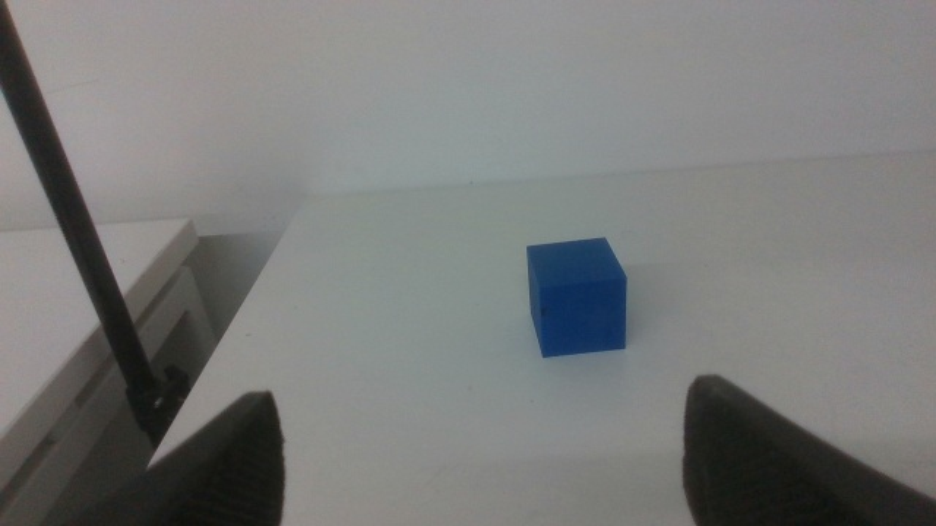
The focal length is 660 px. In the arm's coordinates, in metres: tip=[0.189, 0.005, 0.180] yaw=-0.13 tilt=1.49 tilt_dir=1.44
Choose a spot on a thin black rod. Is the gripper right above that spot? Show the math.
Thin black rod: pixel (72, 219)
Spot straight below the gripper: below the picture
Offset right in the picture: about -0.267 m
Offset up in the picture: about 0.315 m
Picture right, in the arm's axes = (cos(yaw), sin(yaw)) = (cos(-0.13), sin(-0.13)) = (0.992, -0.130)
Picture up, in the arm's axes = (-sin(yaw), cos(yaw)) = (0.130, 0.992)
Move = offset right * picture right + offset up * picture up = -0.267 * (0.992, -0.130) + 0.315 * (0.130, 0.992) = (-0.224, 0.347) m
Target = tip + move = (0.189, 0.005) + (-0.224, 0.347) = (-0.035, 0.352) m
Distance to move = sqrt((-0.224)^2 + 0.347^2) = 0.413 m
Lined up (within 0.02 m)? 0.413 >= 0.02, so no
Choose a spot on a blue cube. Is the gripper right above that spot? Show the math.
Blue cube: pixel (578, 298)
Spot straight below the gripper: below the picture
Offset right in the picture: about 0.051 m
Offset up in the picture: about 0.234 m
Picture right, in the arm's axes = (cos(yaw), sin(yaw)) = (cos(-0.13), sin(-0.13)) = (0.992, -0.130)
Picture up, in the arm's axes = (-sin(yaw), cos(yaw)) = (0.130, 0.992)
Move = offset right * picture right + offset up * picture up = 0.051 * (0.992, -0.130) + 0.234 * (0.130, 0.992) = (0.081, 0.225) m
Target = tip + move = (0.189, 0.005) + (0.081, 0.225) = (0.270, 0.230) m
Distance to move = sqrt(0.081^2 + 0.225^2) = 0.239 m
Lined up (within 0.02 m)? 0.239 >= 0.02, so no
